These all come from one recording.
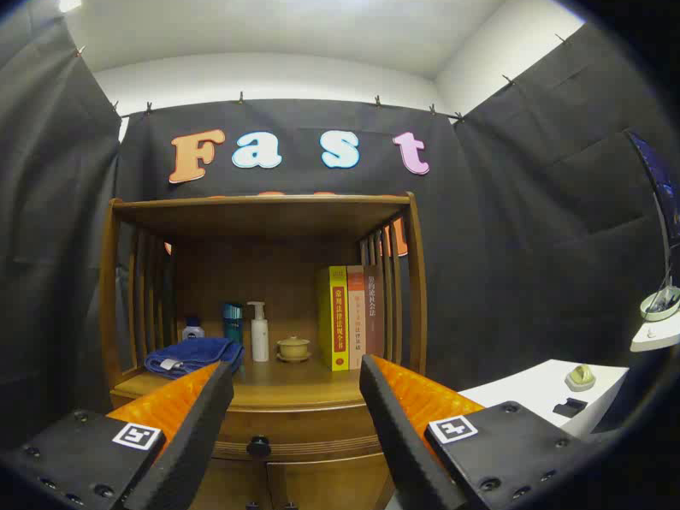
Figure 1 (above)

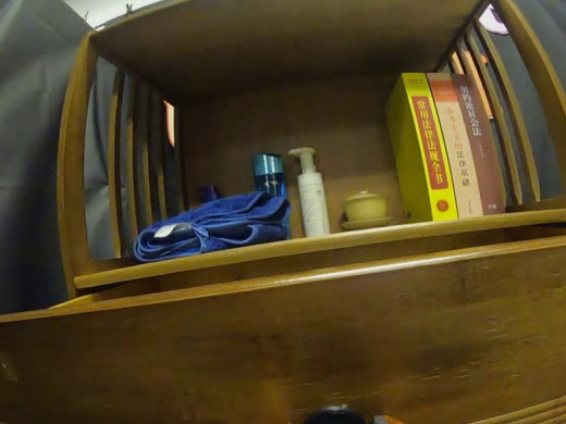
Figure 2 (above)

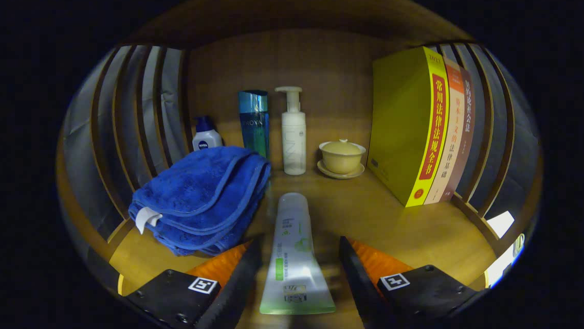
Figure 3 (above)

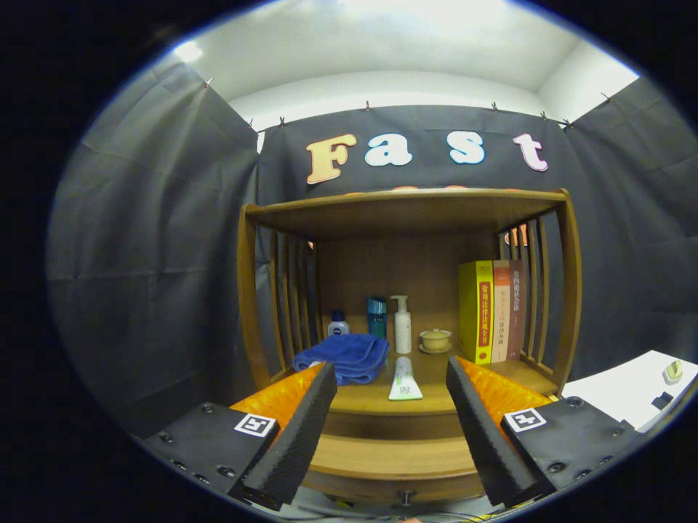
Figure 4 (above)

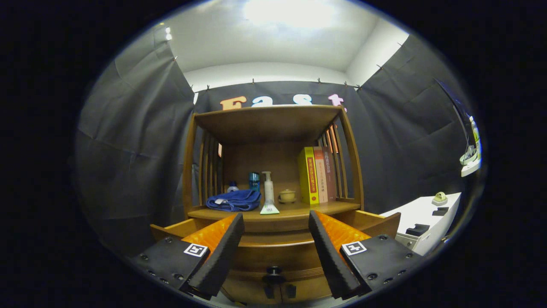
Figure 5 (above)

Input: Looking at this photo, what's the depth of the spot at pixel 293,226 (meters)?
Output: ~0.422 m.
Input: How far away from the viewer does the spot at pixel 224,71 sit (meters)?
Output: ~2.180 m.
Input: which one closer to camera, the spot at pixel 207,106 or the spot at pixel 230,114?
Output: The spot at pixel 230,114.
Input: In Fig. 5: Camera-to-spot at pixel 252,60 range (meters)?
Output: ~2.371 m.
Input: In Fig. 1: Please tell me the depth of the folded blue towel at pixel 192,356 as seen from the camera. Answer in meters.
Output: ~0.514 m.
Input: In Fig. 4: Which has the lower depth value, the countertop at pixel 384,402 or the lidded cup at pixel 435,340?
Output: The countertop.
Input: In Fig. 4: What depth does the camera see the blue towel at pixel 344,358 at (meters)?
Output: ~0.447 m.
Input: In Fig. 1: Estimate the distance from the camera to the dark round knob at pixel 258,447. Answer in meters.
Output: ~0.347 m.
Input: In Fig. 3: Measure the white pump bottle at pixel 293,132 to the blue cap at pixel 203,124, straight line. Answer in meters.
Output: ~0.186 m.
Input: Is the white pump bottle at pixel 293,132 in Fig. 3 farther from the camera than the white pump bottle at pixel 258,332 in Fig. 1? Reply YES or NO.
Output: NO.
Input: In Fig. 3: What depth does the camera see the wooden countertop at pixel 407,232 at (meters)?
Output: ~0.153 m.
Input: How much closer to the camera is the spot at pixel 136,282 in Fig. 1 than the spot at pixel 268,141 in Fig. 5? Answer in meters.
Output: 0.211 m.
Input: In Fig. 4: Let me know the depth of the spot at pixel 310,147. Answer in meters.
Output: ~1.479 m.
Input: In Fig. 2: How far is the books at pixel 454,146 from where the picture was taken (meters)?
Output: ~0.489 m.
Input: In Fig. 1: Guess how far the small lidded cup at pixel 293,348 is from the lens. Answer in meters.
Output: ~0.698 m.
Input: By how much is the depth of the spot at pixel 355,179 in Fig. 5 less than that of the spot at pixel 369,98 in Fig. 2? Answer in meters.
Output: 0.365 m.
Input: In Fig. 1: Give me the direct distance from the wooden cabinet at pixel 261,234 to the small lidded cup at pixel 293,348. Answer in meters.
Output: ~0.368 m.
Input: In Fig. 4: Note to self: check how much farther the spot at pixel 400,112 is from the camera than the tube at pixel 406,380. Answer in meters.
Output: ~1.026 m.
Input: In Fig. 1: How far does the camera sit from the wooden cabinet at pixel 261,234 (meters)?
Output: ~0.743 m.
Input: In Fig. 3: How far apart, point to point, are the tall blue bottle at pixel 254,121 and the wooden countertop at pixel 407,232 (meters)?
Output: ~0.293 m.
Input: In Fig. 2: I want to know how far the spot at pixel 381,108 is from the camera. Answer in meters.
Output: ~0.755 m.
